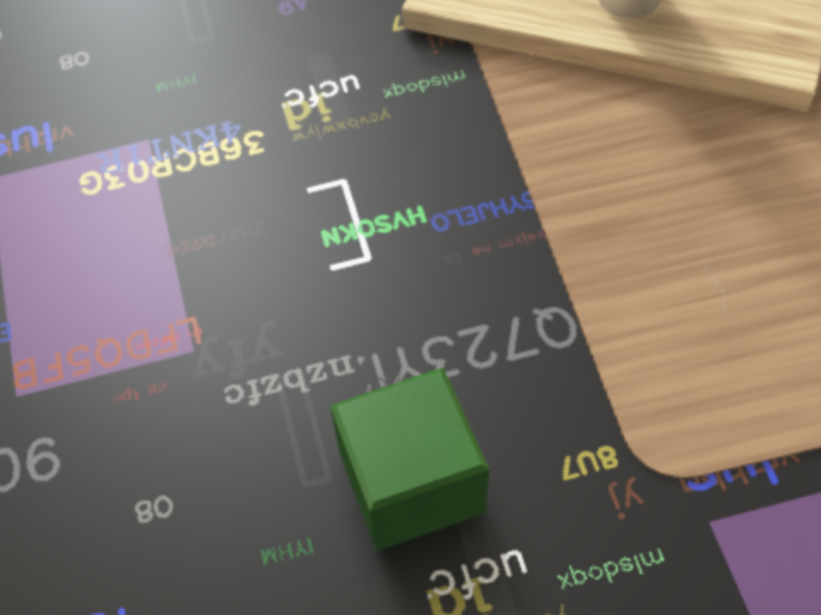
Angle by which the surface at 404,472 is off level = 0°
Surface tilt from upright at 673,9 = 90°
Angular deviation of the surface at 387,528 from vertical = 0°
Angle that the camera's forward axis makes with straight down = 33°
